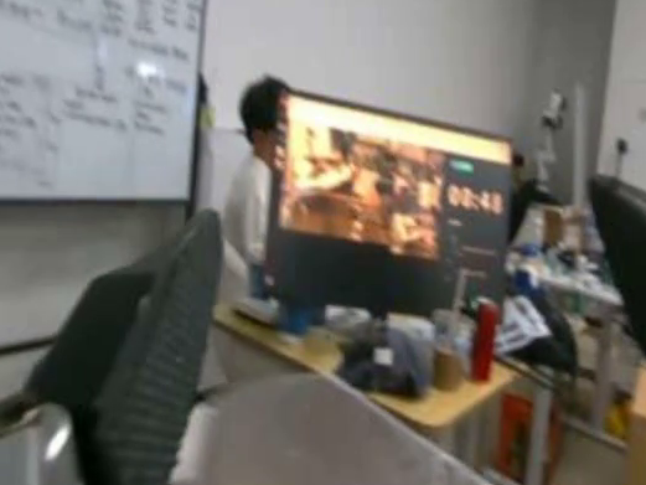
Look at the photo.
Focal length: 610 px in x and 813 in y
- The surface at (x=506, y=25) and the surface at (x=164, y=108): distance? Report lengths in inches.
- 160.6 inches.
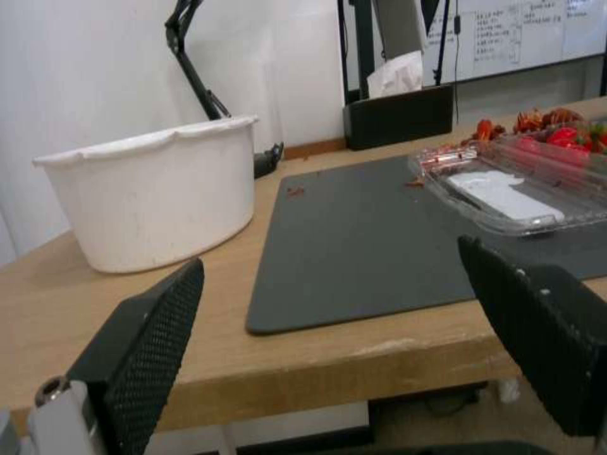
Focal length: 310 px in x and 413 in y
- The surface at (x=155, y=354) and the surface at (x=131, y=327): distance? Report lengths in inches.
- 0.3 inches.
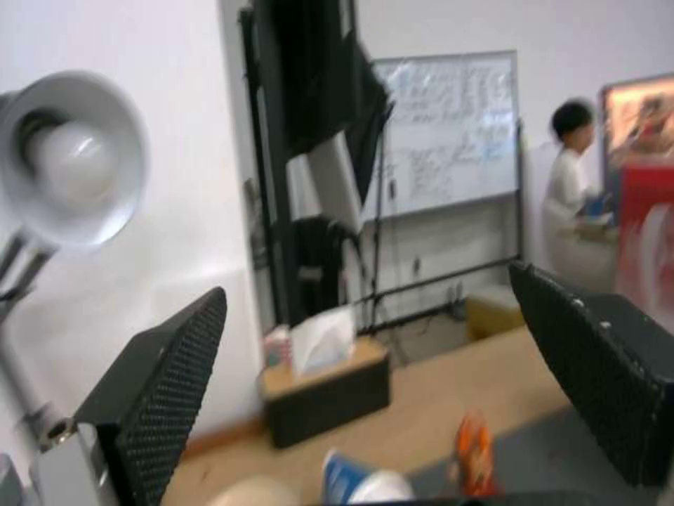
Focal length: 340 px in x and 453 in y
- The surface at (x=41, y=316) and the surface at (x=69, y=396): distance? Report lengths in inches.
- 4.0 inches.
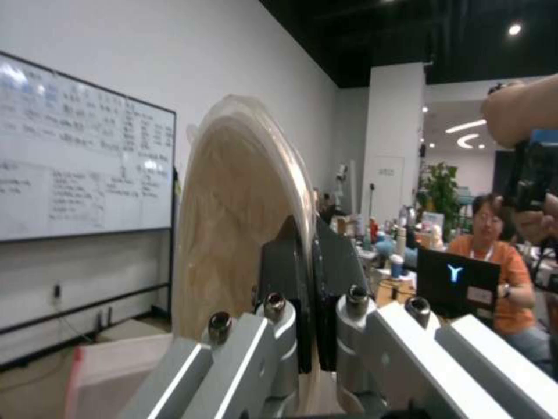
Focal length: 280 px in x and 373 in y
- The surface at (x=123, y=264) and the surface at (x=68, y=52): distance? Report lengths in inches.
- 56.6 inches.
